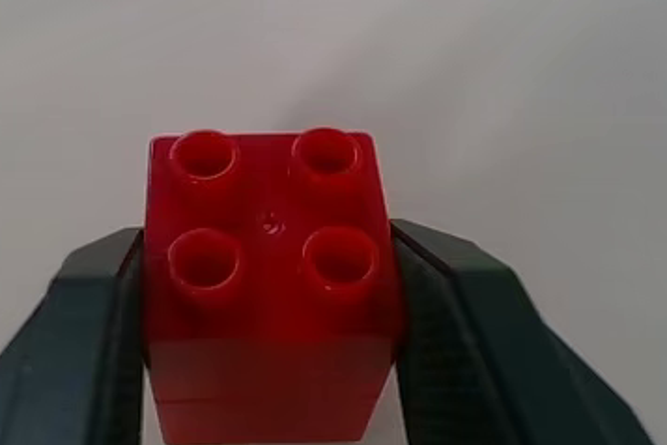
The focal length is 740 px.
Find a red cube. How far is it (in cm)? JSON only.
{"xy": [269, 285], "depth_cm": 8.4}
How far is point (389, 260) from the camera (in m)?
0.086
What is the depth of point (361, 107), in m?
0.154
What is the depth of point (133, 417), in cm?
7.5
